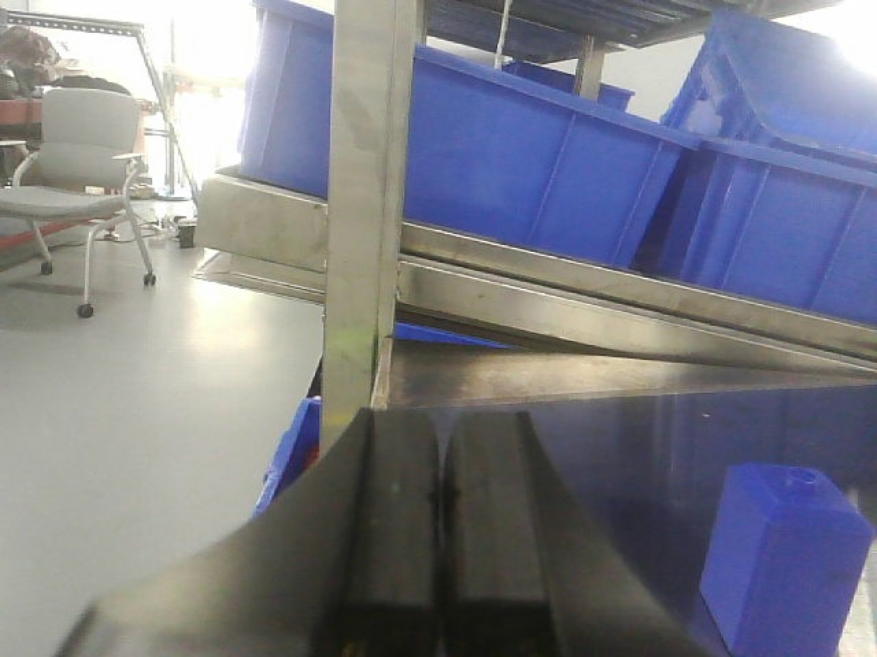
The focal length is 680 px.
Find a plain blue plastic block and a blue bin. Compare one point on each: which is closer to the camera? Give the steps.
Plain blue plastic block: pixel (789, 544), depth ≈ 27.8 cm
Blue bin: pixel (772, 225), depth ≈ 67.9 cm
Depths: 27.8 < 67.9
Closer: plain blue plastic block
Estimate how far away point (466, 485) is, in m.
0.09
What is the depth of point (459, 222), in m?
0.72
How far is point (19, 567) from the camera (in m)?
1.27
